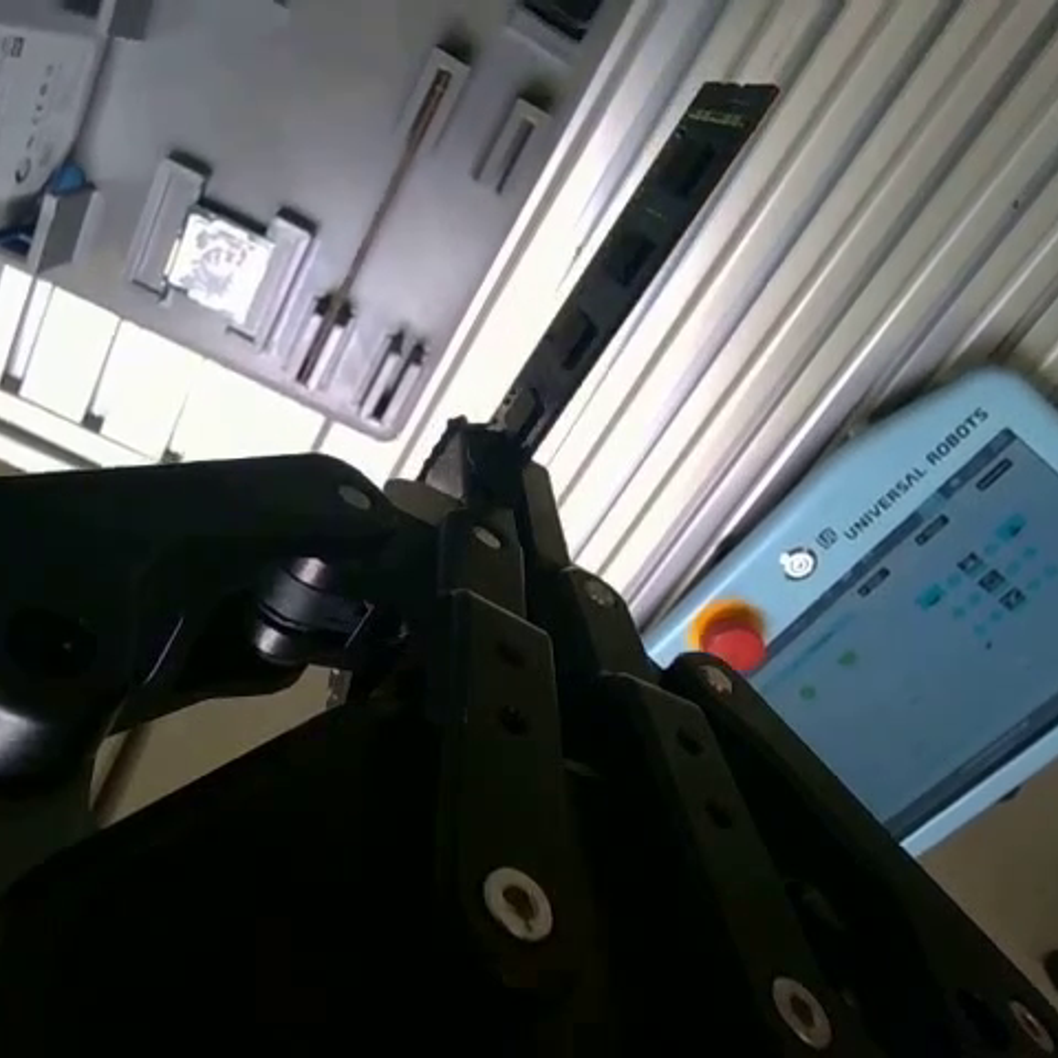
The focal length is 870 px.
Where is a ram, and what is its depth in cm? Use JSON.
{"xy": [644, 221], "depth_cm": 14.6}
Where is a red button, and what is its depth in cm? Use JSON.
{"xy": [726, 635], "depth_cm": 40.9}
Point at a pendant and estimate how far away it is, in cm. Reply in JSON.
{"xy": [931, 598], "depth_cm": 42.8}
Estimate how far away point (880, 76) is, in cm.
34.7
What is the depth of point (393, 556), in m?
0.11
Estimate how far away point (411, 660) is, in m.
0.10
